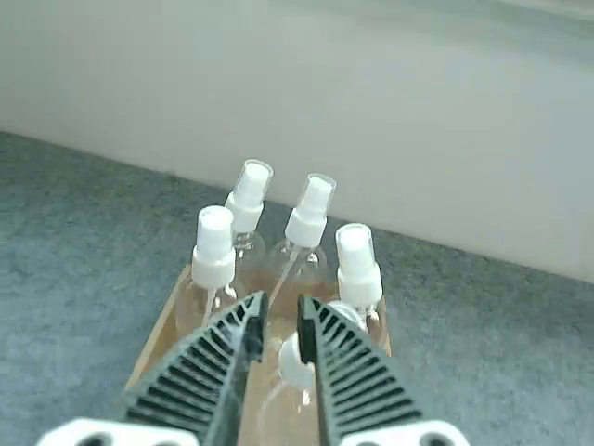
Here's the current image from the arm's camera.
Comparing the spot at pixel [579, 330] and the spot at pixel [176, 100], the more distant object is the spot at pixel [176, 100].
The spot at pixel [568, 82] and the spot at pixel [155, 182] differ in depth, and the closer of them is the spot at pixel [568, 82].
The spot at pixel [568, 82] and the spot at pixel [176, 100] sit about 381 millimetres from each other.
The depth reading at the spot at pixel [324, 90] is 416 millimetres.
